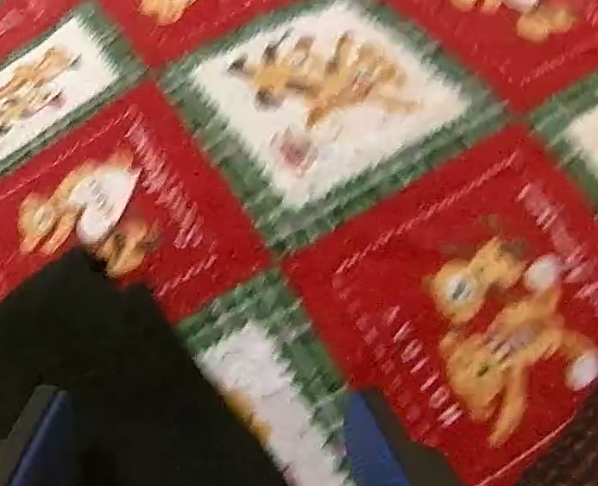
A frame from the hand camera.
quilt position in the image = 330,96
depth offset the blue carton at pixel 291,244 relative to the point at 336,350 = Not in frame
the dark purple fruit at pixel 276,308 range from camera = No dark purple fruit in view
